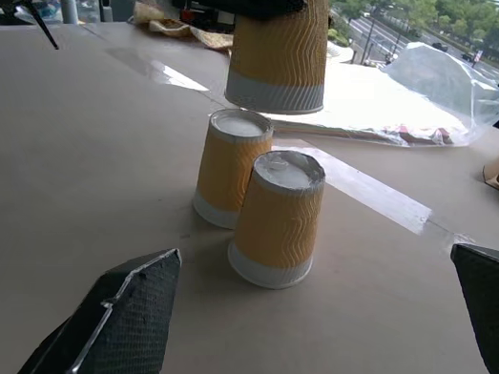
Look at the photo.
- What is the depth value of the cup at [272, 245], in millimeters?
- 262mm
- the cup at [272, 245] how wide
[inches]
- 2.1in
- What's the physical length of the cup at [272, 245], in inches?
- 3.9in
